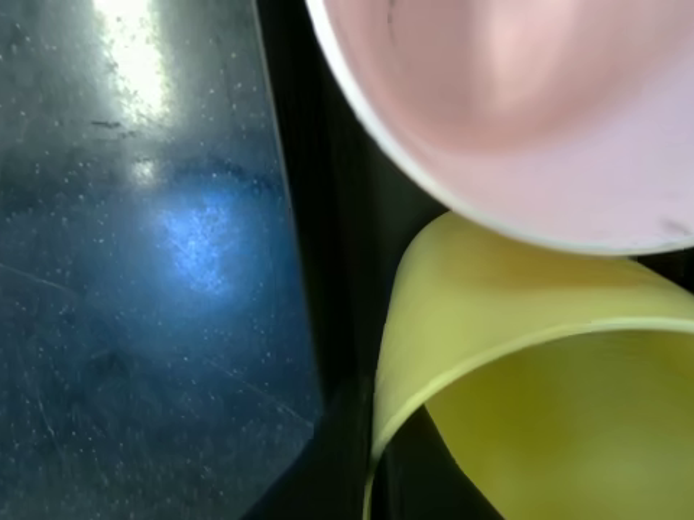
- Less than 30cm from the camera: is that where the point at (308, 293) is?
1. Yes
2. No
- 1
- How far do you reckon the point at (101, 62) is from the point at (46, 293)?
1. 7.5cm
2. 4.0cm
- 1
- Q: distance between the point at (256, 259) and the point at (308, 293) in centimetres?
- 2.0cm.
